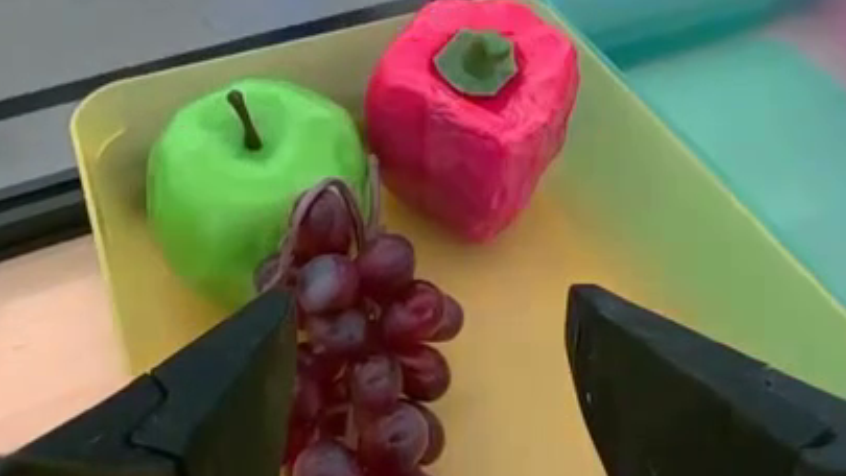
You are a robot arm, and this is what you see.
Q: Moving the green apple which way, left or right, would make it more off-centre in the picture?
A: left
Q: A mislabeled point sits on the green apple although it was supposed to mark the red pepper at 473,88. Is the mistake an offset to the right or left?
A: left
